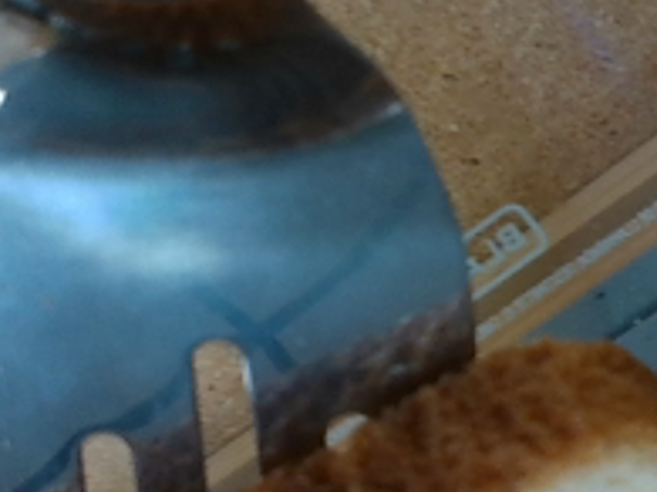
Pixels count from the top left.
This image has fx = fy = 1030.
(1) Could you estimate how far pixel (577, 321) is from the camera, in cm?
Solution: 18.2 cm.
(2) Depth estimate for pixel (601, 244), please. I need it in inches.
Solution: 7.0 in.
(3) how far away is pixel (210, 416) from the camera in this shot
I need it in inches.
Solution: 10.6 in.
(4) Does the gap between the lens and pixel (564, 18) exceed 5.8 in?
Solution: Yes.
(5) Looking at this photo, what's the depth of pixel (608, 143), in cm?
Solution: 24.1 cm.
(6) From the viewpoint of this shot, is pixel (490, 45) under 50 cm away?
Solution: Yes.
